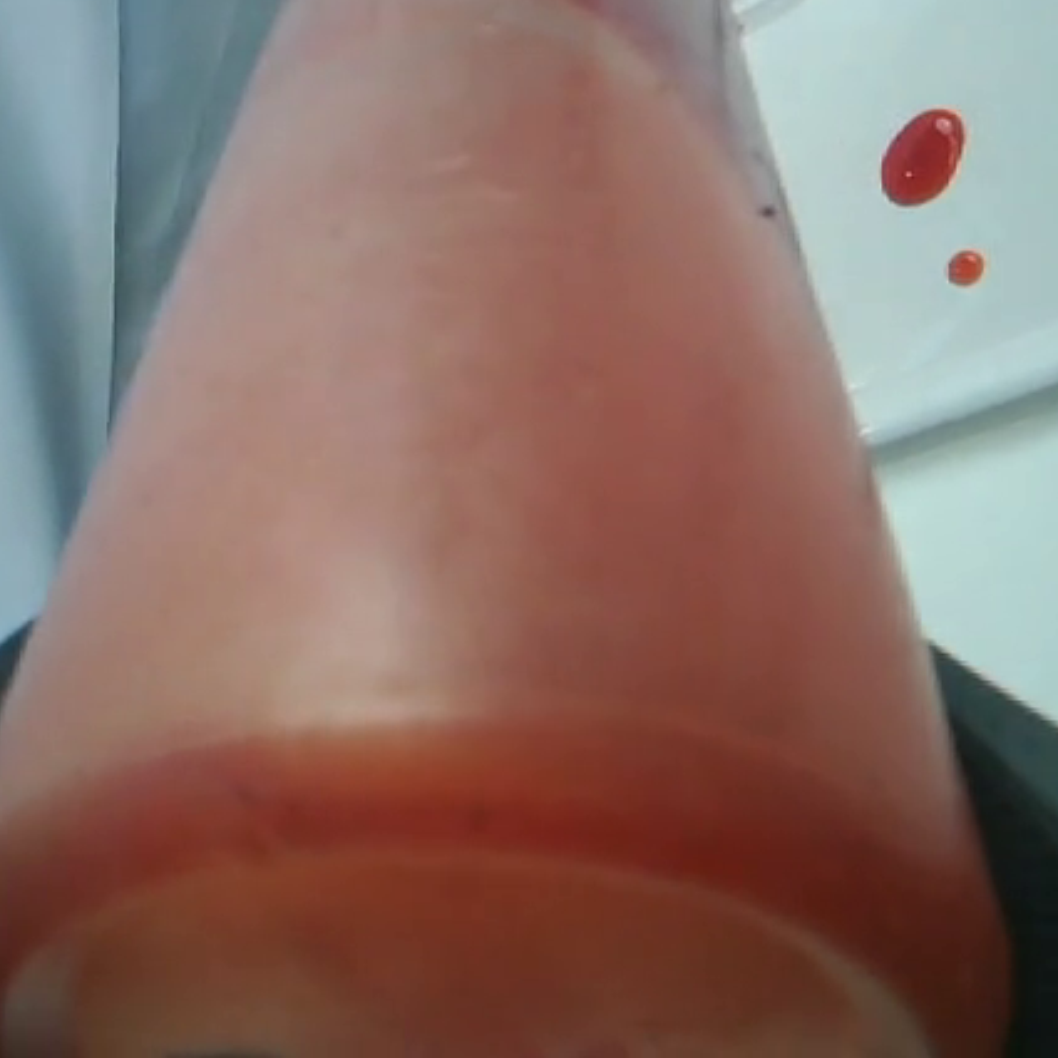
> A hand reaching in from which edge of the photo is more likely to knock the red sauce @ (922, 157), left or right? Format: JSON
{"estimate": "right"}
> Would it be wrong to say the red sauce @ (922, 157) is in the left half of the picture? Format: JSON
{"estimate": "yes"}
